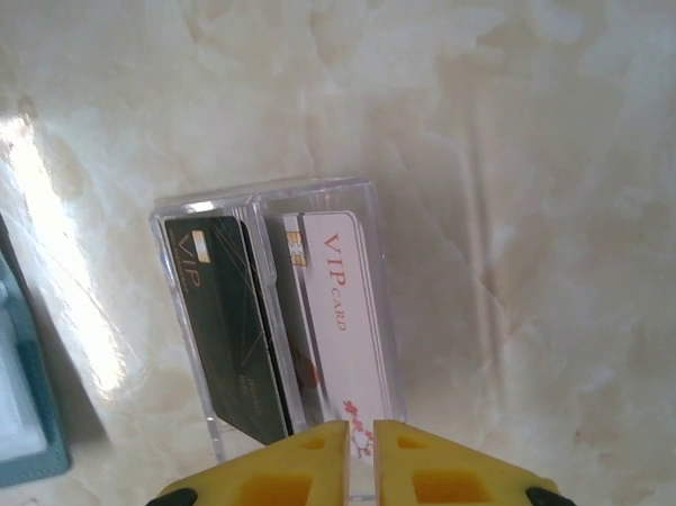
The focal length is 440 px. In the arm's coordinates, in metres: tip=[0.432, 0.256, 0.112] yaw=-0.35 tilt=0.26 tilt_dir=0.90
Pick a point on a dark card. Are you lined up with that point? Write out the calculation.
Dark card: pixel (214, 259)
Where the gripper would land: (349, 360)
Offset right in the image ~ -0.044 m
Offset up in the image ~ 0.029 m
Image right, in the arm's axes = (cos(yaw), sin(yaw)) = (cos(-0.35), sin(-0.35)) = (0.939, -0.343)
Image up, in the arm's axes = (-sin(yaw), cos(yaw)) = (0.343, 0.939)
Move = offset right * image right + offset up * image up = -0.044 * (0.939, -0.343) + 0.029 * (0.343, 0.939) = (-0.031, 0.042) m
Goal = tip + move = (0.432, 0.256) + (-0.031, 0.042) = (0.401, 0.298) m
Distance to move = sqrt((-0.031)**2 + 0.042**2) = 0.052 m
Lined up (within 0.02 m)? 0.052 >= 0.02, so no
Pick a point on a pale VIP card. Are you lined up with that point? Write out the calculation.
Pale VIP card: pixel (326, 241)
Where the gripper would land: (349, 360)
Offset right in the image ~ -0.007 m
Offset up in the image ~ 0.037 m
Image right, in the arm's axes = (cos(yaw), sin(yaw)) = (cos(-0.35), sin(-0.35)) = (0.939, -0.343)
Image up, in the arm's axes = (-sin(yaw), cos(yaw)) = (0.343, 0.939)
Move = offset right * image right + offset up * image up = -0.007 * (0.939, -0.343) + 0.037 * (0.343, 0.939) = (0.006, 0.037) m
Goal = tip + move = (0.432, 0.256) + (0.006, 0.037) = (0.438, 0.293) m
Distance to move = sqrt(0.006**2 + 0.037**2) = 0.037 m
Lined up (within 0.02 m)? 0.037 >= 0.02, so no
